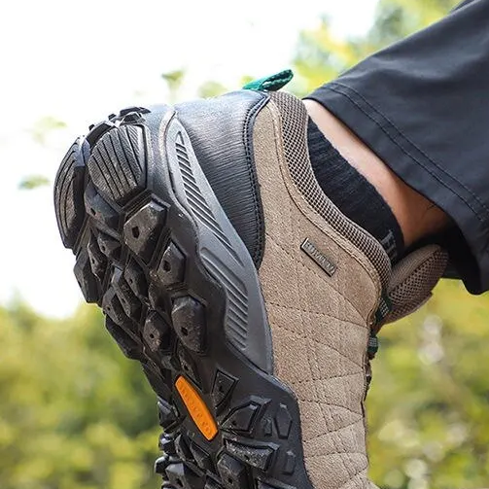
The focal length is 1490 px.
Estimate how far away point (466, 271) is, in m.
0.815
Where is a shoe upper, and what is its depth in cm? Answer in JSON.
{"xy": [312, 290], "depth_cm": 77.0}
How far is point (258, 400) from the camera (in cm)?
73.3
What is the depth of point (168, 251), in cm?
72.8
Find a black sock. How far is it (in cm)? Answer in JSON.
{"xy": [354, 193], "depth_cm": 78.4}
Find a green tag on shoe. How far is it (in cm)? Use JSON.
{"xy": [270, 82], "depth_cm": 81.6}
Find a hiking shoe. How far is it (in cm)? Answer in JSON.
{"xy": [245, 335], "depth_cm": 73.7}
